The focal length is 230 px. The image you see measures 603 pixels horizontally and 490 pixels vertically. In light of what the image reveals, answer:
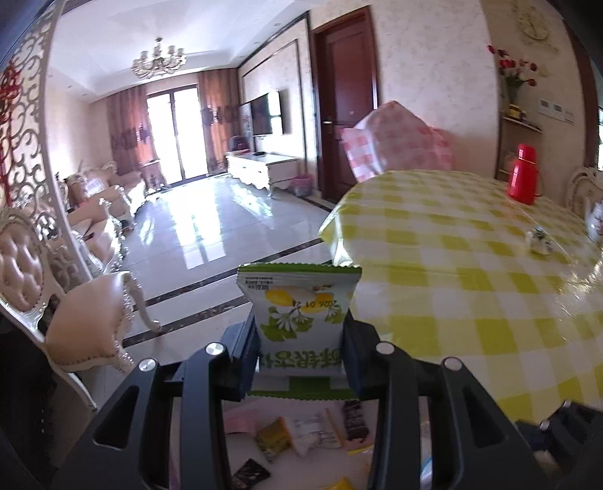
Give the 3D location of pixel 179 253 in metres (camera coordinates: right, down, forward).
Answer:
(-1.161, 0.048, 2.014)

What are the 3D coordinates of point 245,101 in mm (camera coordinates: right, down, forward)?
(-1140, -3039, 4038)

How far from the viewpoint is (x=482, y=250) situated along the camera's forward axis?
34.4cm

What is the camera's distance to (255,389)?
0.306ft

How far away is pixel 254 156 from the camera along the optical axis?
3.597m

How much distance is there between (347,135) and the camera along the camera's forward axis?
1238 millimetres

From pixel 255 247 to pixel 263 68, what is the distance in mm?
3197

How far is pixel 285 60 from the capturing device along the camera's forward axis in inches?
97.15

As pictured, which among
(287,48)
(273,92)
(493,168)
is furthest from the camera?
(273,92)

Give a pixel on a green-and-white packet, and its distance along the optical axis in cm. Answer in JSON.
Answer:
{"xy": [302, 313], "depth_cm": 9.4}

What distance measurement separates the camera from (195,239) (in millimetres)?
2217

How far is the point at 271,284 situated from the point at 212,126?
17.506 feet

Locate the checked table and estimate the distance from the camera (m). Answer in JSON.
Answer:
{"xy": [471, 264], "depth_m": 0.313}

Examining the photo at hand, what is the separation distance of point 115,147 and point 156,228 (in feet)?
9.154

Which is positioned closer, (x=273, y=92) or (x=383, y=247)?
(x=383, y=247)

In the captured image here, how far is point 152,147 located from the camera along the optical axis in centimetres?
381.9

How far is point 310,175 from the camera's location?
300.9 centimetres

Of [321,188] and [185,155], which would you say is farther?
[185,155]

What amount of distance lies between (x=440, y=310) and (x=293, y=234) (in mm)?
1963
